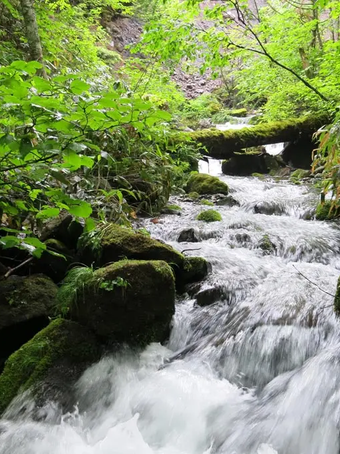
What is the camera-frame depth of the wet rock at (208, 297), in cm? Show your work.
Edges: (195, 303), (225, 293)
Actual size parallel to the image plane ~ 38.2 cm
Size in pixels = sqrt((225 - 195)**2 + (303 - 293)**2) = 32 px
Focal length ~ 350 px
Distance from the camera = focal length * actual size / size in pixels = 350 * 38.2 / 32 = 417.8 cm
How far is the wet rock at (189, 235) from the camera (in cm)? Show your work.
Edges: (176, 240), (199, 240)
Actual size parallel to the image plane ~ 37.7 cm
Size in pixels = 199 - 176 = 23 px
Distance from the camera = focal length * actual size / size in pixels = 350 * 37.7 / 23 = 573.7 cm
